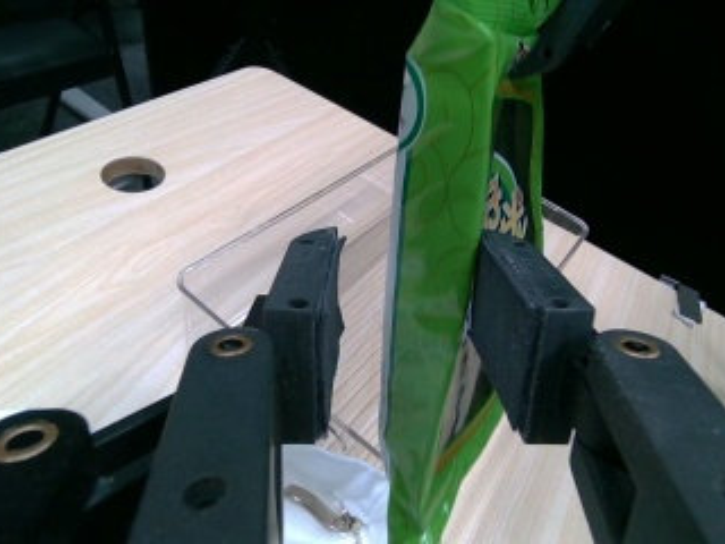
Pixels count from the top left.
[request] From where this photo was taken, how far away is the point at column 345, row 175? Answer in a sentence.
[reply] From where the picture was taken, the point at column 345, row 175 is about 0.477 m away.
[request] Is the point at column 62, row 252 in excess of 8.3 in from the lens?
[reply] Yes
